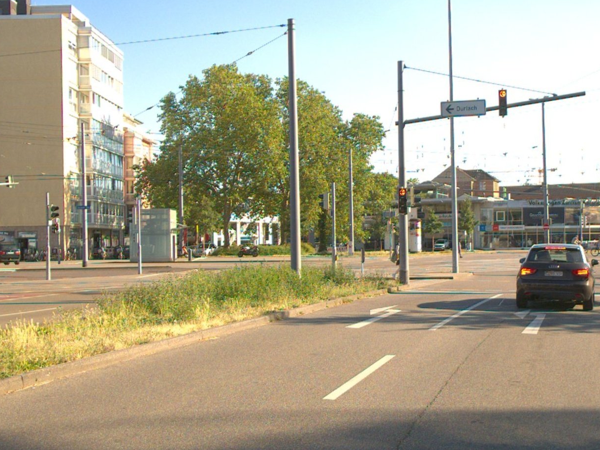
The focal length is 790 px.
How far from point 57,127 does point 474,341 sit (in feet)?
240

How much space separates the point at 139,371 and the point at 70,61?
77.1 metres

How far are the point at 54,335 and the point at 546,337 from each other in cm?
737

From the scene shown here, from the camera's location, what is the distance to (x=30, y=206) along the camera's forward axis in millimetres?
79263

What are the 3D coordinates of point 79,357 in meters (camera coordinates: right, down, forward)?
(-2.54, 1.47, 9.36)

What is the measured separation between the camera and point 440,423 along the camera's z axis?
257 inches

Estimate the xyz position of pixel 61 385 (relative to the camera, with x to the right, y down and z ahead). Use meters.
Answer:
(-2.43, 1.57, 8.28)

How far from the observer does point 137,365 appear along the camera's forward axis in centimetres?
954

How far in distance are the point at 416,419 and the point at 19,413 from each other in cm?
343

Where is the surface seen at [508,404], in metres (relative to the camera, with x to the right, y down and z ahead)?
(1.94, 1.59, 7.27)

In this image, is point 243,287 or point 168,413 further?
point 243,287

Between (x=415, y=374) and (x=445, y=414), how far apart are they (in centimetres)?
197

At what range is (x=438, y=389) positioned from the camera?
8050 mm

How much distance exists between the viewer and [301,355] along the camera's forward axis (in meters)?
10.4

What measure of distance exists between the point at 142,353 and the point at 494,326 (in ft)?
21.5

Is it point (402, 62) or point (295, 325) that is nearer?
point (295, 325)

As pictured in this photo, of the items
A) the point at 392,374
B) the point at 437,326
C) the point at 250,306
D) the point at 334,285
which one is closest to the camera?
the point at 392,374

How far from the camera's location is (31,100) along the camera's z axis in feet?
261

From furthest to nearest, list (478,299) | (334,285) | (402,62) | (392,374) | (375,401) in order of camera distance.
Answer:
(402,62)
(334,285)
(478,299)
(392,374)
(375,401)

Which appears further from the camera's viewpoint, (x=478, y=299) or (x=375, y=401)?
(x=478, y=299)

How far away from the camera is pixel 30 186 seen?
260 feet

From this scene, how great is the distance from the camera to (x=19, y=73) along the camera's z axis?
261 ft

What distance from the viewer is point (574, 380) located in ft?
28.2
